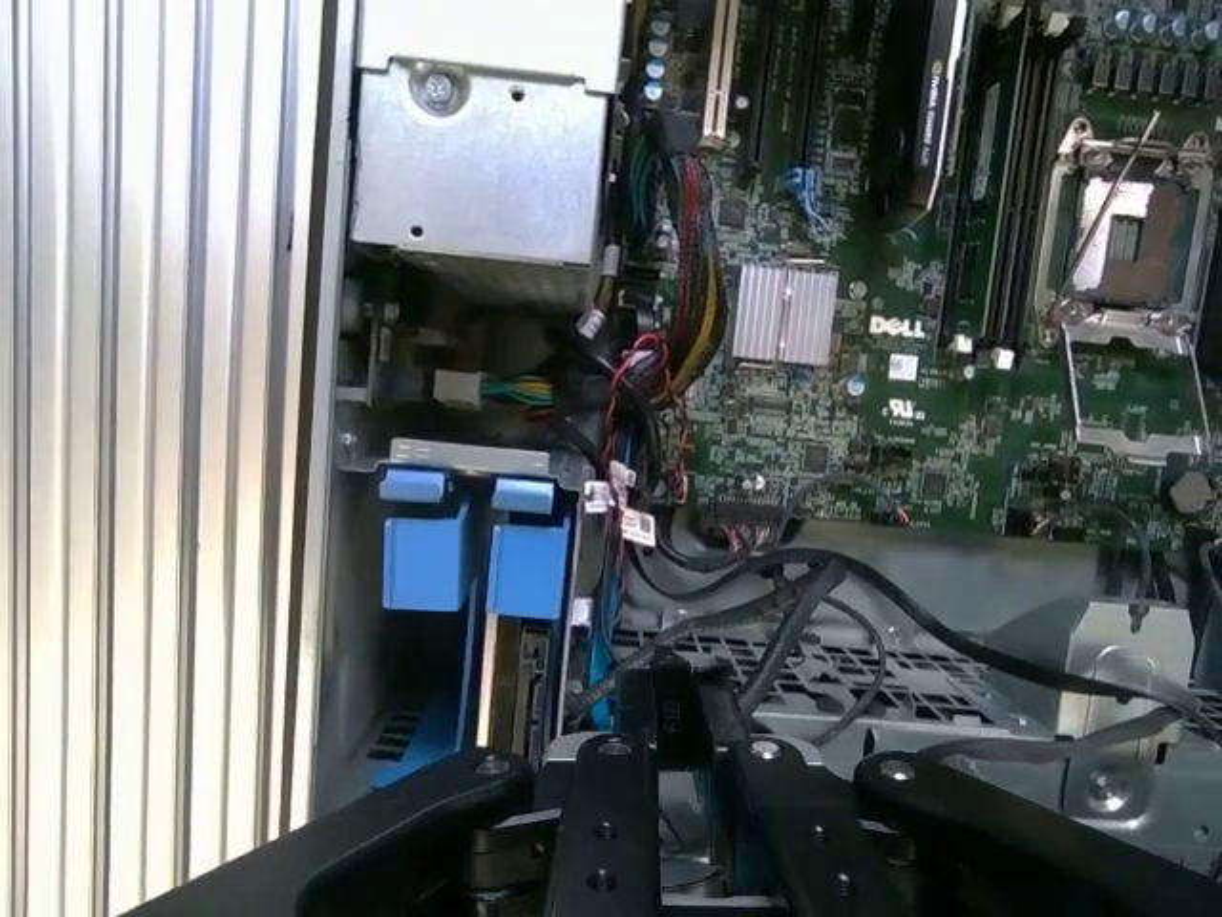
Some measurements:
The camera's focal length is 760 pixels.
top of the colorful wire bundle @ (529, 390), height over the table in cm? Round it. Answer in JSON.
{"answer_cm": 9}
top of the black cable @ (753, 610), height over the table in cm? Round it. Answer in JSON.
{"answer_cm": 12}
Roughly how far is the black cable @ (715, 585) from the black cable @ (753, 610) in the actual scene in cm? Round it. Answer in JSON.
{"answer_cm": 2}
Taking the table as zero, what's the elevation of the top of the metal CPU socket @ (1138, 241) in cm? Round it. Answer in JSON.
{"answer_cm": 5}
